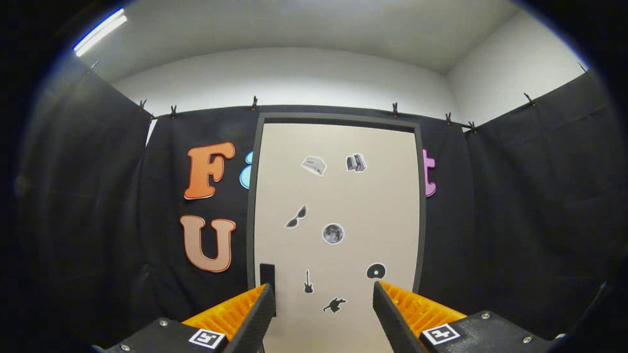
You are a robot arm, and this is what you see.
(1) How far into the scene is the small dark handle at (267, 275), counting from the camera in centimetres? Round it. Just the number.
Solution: 36
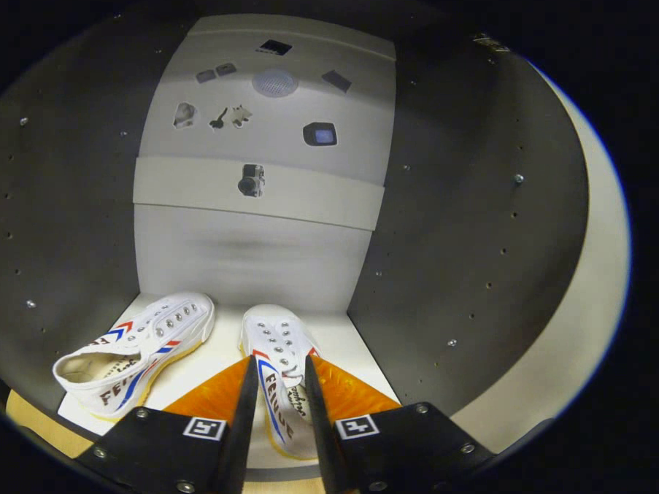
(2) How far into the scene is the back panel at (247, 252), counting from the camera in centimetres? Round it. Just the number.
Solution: 32
